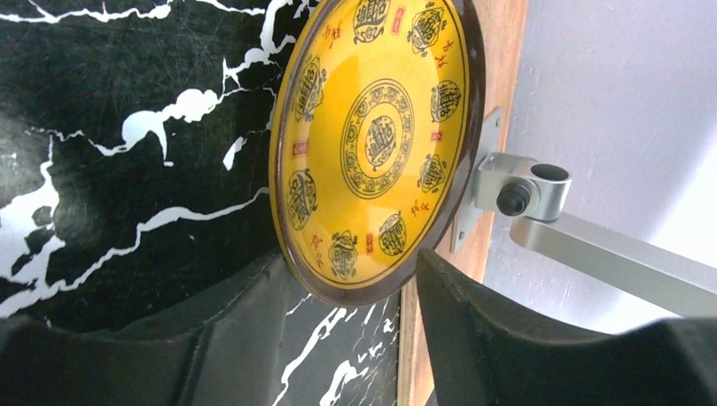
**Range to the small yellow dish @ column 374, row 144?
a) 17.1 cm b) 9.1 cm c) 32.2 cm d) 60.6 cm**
a)

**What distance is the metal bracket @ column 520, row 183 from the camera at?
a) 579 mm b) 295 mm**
b)

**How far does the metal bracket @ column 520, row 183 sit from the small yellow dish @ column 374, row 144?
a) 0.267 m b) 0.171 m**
b)

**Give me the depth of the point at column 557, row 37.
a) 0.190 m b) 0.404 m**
b)

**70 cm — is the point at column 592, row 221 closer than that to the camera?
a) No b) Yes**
b)

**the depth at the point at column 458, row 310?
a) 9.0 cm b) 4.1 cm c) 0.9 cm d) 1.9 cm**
a)

